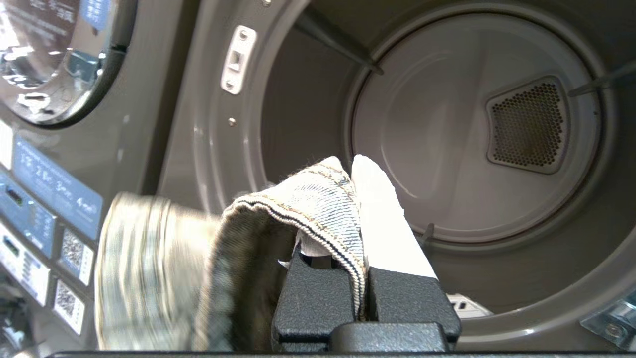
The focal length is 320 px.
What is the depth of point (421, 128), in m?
0.924
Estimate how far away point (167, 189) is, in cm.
47.1
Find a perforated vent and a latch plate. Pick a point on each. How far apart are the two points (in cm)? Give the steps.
Perforated vent: at (529, 125), depth ≈ 78.3 cm
Latch plate: at (236, 59), depth ≈ 39.9 cm
Gap across the image ≈ 62.5 cm
Depth gap = 78.3 − 39.9 = 38.4 cm
Straight-line distance = √(gap across the image² + depth gap²) = √(62.5² + 38.4²) = 73.4 cm
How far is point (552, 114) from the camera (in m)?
0.752
